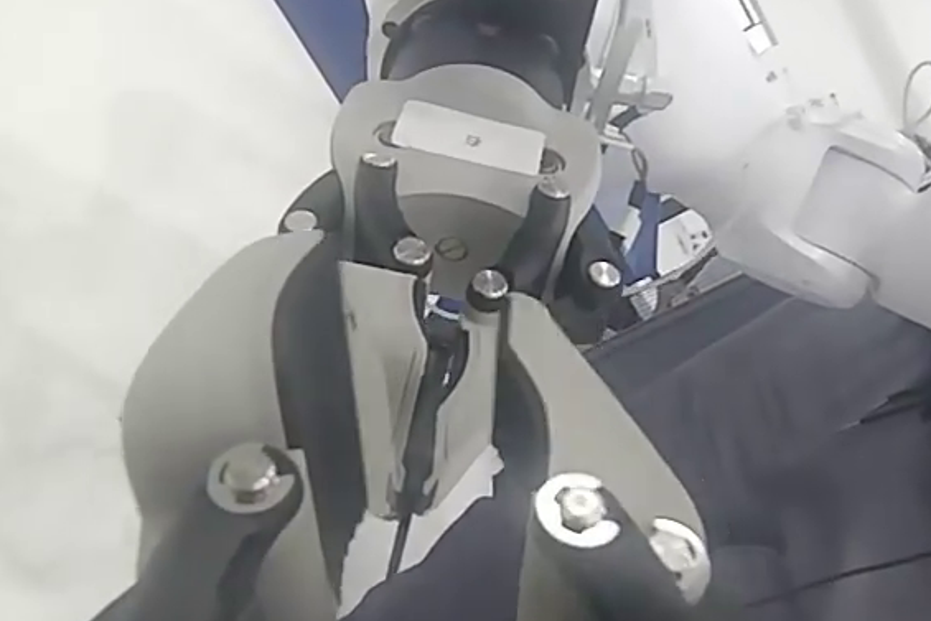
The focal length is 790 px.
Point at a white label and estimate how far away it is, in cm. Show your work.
Position in the image: (424, 126)
Opposite edges: (398, 121), (541, 154)
Apparent size = √((541 − 398)² + (154 − 121)²) = 147 px
True size ≈ 3.9 cm
Depth = focal length × true size ÷ apparent size = 790 × 3.9 ÷ 147 = 21.0 cm
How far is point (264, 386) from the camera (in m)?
0.104
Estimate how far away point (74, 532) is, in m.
0.301
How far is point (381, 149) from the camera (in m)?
0.204
